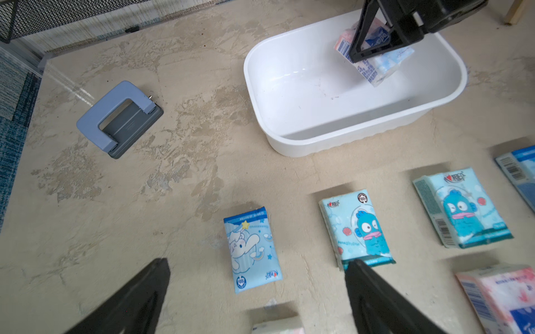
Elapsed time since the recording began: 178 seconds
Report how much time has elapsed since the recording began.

178 seconds

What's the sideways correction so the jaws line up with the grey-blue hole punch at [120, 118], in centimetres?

Left by 22.3 cm

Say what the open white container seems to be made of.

It seems to be made of plastic.

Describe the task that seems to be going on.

putting small packets into a container

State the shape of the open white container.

rectangular with rounded corners

